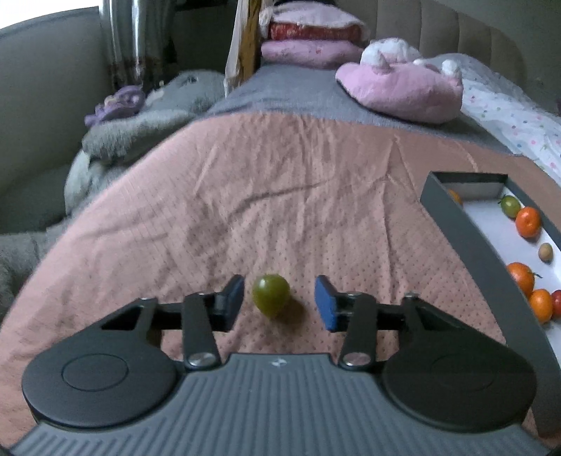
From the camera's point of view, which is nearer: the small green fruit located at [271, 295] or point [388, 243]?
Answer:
the small green fruit located at [271, 295]
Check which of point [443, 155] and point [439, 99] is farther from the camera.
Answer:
point [439, 99]
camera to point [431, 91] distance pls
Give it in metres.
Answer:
0.454m
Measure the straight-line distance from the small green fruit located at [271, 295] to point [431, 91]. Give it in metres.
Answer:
0.552m
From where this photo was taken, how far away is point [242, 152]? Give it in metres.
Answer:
0.339m
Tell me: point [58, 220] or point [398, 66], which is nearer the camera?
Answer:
point [398, 66]
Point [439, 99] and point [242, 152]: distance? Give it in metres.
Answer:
0.466m
